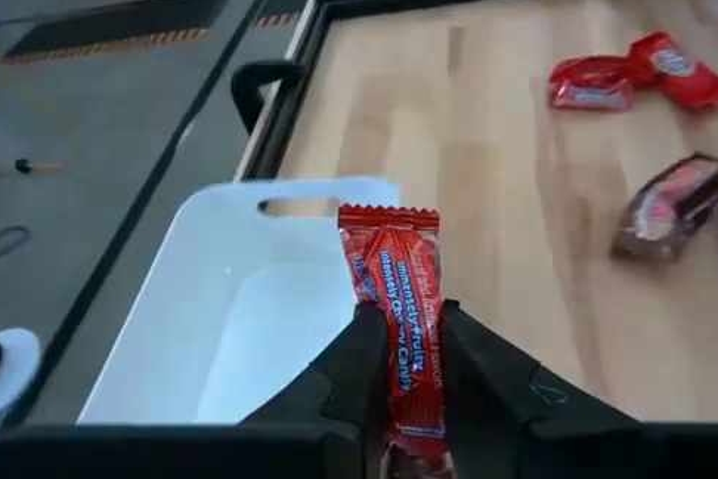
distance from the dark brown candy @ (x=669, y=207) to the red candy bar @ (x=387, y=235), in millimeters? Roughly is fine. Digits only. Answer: 243
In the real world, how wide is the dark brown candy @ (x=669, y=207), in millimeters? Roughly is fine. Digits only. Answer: 39
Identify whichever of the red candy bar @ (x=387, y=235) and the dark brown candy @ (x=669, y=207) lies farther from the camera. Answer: dark brown candy
